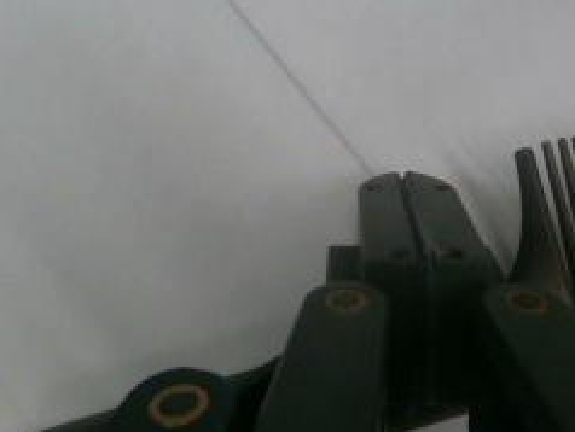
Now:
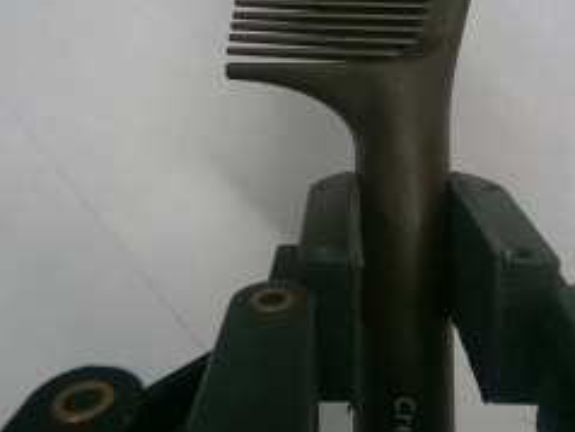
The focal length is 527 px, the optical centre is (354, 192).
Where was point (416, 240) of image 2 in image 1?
moved
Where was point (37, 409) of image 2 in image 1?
on the gripper
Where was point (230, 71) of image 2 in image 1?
moved
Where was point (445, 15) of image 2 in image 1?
moved
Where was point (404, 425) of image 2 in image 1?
moved
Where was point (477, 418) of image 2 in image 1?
out of view
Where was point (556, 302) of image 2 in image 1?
on the gripper
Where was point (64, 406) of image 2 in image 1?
on the gripper
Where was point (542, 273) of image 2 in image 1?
on the gripper
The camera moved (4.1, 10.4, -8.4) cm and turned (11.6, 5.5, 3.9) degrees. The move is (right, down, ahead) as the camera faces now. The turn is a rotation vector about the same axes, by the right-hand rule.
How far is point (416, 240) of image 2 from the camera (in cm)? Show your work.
Match in image 1: it moved, so can't triangulate
Estimated depth ≈ 8.9 cm
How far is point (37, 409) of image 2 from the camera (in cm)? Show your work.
Match in image 1: it moves with the camera, so can't triangulate
Estimated depth ≈ 5.4 cm
